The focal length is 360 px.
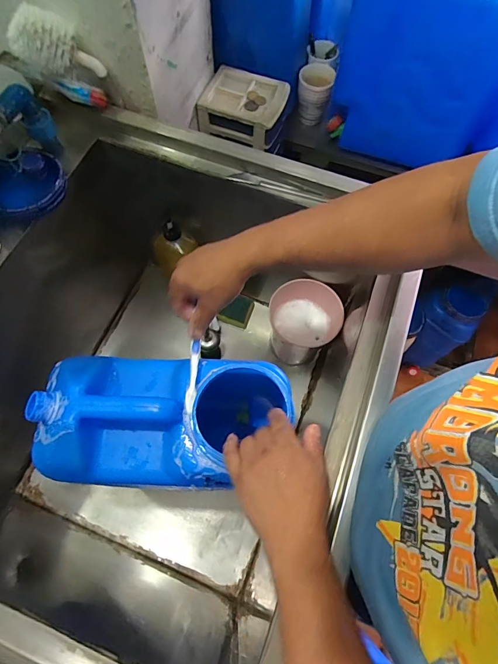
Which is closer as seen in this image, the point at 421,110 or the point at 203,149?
the point at 203,149

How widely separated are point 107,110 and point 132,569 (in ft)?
2.78

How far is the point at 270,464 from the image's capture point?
13.76 inches

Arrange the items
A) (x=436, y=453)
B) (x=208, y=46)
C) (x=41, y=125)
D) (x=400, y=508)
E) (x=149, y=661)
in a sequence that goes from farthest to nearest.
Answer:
(x=208, y=46) → (x=149, y=661) → (x=41, y=125) → (x=400, y=508) → (x=436, y=453)

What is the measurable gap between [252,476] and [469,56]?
0.83 meters

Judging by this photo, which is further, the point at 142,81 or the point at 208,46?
the point at 208,46

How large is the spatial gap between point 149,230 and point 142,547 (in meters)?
0.69

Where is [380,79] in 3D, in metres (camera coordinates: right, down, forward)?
(0.267, -0.511, 0.732)

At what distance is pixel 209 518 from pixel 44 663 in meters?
0.42

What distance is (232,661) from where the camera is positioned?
46.4 centimetres

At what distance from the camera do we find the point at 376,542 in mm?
315

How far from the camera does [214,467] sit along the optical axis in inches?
16.44

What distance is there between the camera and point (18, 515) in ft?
2.45

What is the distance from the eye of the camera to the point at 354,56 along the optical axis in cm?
70.2

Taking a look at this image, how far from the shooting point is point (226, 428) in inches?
30.16

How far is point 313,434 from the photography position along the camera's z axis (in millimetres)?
401

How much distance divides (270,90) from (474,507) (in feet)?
2.71

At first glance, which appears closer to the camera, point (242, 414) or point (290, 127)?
point (242, 414)

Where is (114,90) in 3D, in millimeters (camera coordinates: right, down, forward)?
(-220, -393, 588)

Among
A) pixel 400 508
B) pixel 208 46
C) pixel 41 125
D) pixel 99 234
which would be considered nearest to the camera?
pixel 400 508

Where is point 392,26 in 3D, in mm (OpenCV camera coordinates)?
(254, -540, 638)

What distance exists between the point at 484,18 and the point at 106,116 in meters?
0.66

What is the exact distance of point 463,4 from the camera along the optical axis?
1.930 ft
